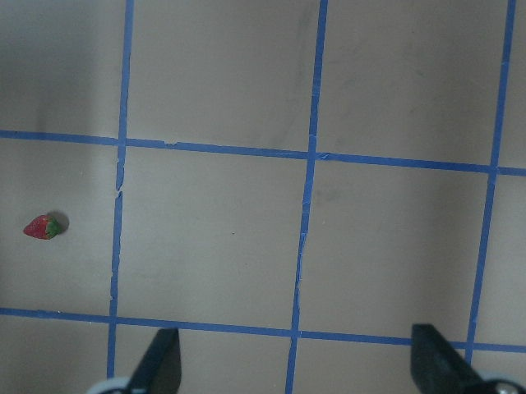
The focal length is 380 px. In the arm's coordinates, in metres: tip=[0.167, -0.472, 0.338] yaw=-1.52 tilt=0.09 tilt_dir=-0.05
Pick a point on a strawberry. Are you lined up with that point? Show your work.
Strawberry: at (43, 227)
Where the gripper would land: (274, 237)
Gap right in the image ≈ -0.285 m
Gap up in the image ≈ 0.024 m
Image right, in the arm's axes = (cos(yaw), sin(yaw)) = (cos(-1.52), sin(-1.52)) = (0.051, -0.999)
Image up, in the arm's axes = (-sin(yaw), cos(yaw)) = (0.999, 0.051)
Move = gap right × image right + gap up × image up = -0.285 × (0.051, -0.999) + 0.024 × (0.999, 0.051) = (0.009, 0.286) m
Target = tip + move = (0.167, -0.472) + (0.009, 0.286) = (0.176, -0.186) m
Length of the move = √(0.009² + 0.286²) = 0.286 m
Lined up (within 0.02 m)? 0.286 ≥ 0.02, so no
